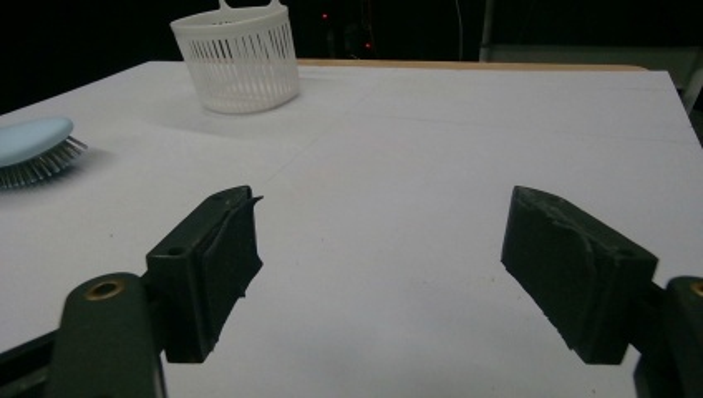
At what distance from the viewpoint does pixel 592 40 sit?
4.531 ft

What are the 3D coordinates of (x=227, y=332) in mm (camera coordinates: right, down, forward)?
(-59, 64, 173)

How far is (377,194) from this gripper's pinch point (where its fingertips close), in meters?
0.137

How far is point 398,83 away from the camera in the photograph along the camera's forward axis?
16.86 inches

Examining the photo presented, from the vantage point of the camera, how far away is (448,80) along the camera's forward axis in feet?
1.364

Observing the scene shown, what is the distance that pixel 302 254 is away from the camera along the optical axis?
21.0 centimetres

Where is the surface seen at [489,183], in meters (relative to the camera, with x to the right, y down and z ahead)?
(0.095, -0.010, 0.247)

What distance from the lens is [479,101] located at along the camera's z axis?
356mm

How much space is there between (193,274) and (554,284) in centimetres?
7.7

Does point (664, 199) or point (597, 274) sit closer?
point (597, 274)

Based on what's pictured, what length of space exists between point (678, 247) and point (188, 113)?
45.5 cm

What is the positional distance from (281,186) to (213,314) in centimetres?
20.2

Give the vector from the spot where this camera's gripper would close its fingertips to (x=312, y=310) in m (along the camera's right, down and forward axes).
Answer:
(-0.028, 0.049, 0.065)

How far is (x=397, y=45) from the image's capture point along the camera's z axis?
5.980ft

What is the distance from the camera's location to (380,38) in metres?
1.888

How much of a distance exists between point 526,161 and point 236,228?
0.785 ft

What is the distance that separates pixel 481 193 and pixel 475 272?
71 millimetres

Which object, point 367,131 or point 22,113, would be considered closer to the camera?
point 367,131

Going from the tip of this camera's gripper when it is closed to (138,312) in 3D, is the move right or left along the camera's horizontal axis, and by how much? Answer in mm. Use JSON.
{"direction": "left", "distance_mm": 43}

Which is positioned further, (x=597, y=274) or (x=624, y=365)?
(x=624, y=365)

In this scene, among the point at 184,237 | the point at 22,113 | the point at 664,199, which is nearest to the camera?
the point at 184,237

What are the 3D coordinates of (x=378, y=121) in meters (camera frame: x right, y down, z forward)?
(0.027, -0.073, 0.345)

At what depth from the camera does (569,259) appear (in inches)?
2.97

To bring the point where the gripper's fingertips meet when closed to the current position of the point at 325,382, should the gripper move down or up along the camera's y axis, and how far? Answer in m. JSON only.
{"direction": "down", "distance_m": 0.069}

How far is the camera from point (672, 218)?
0.202 metres

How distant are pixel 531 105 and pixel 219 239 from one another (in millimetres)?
344

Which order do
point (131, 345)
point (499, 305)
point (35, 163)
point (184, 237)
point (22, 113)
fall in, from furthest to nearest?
point (22, 113) > point (35, 163) > point (499, 305) > point (184, 237) > point (131, 345)
